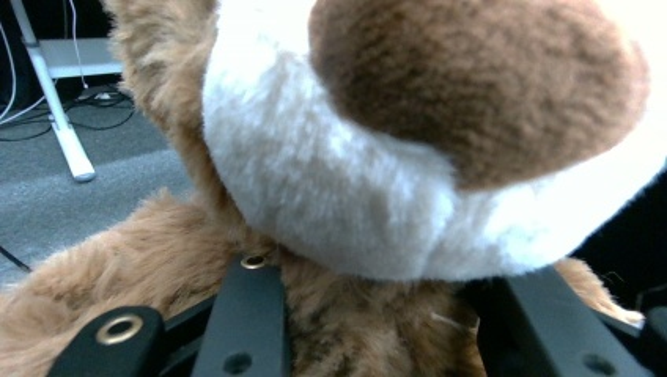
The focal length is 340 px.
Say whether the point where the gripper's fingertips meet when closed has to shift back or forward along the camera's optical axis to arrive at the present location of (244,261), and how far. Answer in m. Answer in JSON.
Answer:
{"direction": "back", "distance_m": 0.037}

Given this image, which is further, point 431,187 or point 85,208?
point 85,208

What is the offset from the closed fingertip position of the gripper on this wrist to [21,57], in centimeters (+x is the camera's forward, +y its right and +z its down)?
(122.7, -124.3, -52.9)

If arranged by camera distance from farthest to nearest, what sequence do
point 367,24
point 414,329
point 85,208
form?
point 85,208 → point 414,329 → point 367,24

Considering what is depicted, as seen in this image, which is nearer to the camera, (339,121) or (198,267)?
(339,121)

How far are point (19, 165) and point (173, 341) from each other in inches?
66.60

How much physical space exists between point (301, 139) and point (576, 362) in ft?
0.170

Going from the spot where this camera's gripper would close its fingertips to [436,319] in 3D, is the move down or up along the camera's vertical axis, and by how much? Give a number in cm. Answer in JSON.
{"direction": "down", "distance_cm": 2.0}

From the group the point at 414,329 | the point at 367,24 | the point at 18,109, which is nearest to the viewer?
the point at 367,24

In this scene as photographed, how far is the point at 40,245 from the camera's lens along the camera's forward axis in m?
1.061

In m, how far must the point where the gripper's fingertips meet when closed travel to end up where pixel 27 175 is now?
1.626

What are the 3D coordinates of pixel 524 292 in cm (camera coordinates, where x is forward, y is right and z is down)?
(6.2, 3.5, 1.9)

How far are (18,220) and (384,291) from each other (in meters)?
1.480

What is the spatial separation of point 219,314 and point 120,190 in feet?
4.799

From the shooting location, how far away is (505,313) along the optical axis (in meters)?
0.062

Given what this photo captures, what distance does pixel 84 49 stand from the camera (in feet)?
4.565

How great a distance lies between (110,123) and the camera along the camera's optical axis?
5.221 ft

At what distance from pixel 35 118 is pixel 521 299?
6.598 ft

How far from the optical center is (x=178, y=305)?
7.9cm

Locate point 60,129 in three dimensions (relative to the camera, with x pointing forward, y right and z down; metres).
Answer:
(1.418, -1.144, -0.250)

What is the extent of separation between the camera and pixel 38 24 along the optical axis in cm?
126.8

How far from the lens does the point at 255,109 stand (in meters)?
0.056

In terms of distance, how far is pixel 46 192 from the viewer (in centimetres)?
122.0

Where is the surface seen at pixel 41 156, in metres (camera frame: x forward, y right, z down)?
(1.346, -1.161, -0.131)

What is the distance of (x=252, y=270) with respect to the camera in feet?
0.240

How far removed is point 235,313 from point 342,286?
0.074 ft
